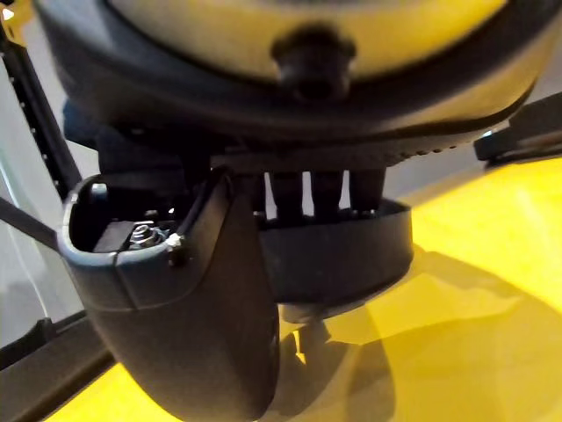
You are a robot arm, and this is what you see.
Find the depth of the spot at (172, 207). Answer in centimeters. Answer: 6.5cm
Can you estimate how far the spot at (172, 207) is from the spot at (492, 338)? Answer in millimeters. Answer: 108mm
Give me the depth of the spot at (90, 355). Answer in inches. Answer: 5.7in
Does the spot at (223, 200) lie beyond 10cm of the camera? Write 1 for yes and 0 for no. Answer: 0
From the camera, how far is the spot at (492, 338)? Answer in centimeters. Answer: 8.9cm
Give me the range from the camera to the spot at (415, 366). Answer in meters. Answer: 0.089m
